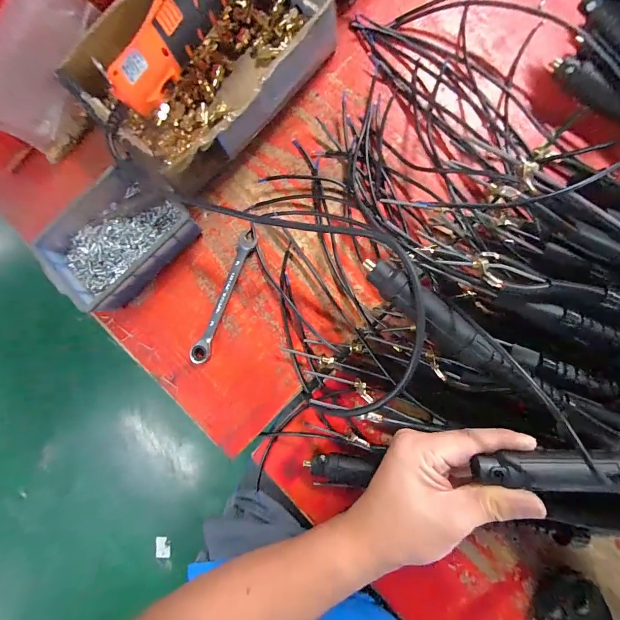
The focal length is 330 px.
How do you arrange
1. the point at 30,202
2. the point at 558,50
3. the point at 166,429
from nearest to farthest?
1. the point at 558,50
2. the point at 30,202
3. the point at 166,429

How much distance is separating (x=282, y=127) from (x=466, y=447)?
0.367 meters

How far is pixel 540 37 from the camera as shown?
35.7 centimetres

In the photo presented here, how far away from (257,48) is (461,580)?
0.604m

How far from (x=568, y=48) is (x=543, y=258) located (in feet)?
0.824

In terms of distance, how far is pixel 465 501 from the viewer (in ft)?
0.769

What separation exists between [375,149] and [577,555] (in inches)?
17.77

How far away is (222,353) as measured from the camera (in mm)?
361

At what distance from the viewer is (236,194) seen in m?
0.371

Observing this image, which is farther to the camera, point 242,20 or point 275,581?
point 242,20

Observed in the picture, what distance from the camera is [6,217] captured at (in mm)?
379

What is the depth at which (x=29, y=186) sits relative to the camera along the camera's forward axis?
1.280ft

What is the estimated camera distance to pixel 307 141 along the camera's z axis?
36.6 centimetres

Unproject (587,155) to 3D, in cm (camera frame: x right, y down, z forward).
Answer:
(28.7, -16.0, 33.8)

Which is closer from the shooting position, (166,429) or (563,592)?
(563,592)

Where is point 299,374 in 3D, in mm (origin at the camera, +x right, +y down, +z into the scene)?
(-11, 69, 351)

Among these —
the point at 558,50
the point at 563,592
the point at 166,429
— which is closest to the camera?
the point at 563,592

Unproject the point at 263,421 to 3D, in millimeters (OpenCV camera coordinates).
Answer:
(-51, 122, 359)

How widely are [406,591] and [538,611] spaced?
0.124 meters

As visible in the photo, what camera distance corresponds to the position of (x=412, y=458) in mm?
243

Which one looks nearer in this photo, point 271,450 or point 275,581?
point 275,581

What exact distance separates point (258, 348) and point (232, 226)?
0.139 m

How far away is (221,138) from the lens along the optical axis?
1.049 ft
